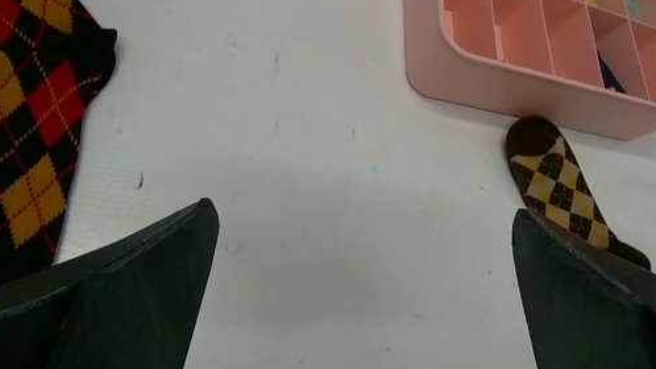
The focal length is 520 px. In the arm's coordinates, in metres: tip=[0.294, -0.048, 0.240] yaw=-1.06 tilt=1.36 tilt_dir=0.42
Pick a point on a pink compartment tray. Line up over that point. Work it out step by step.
Pink compartment tray: at (507, 37)
Where the gripper would land: (232, 324)
Error right in the image ≈ 0.229 m
Error up in the image ≈ 0.294 m
Image right, in the arm's axes = (cos(yaw), sin(yaw)) = (cos(-1.06), sin(-1.06)) = (0.489, -0.872)
Image up, in the arm's axes = (-sin(yaw), cos(yaw)) = (0.872, 0.489)
Move = error right · image right + error up · image up = 0.229 · (0.489, -0.872) + 0.294 · (0.872, 0.489) = (0.368, -0.056) m
Target = tip + move = (0.294, -0.048) + (0.368, -0.056) = (0.662, -0.104) m
Distance to move = √(0.368² + (-0.056)²) = 0.372 m
Lined up before the move (within 0.02 m)? 0.372 ≥ 0.02, so no
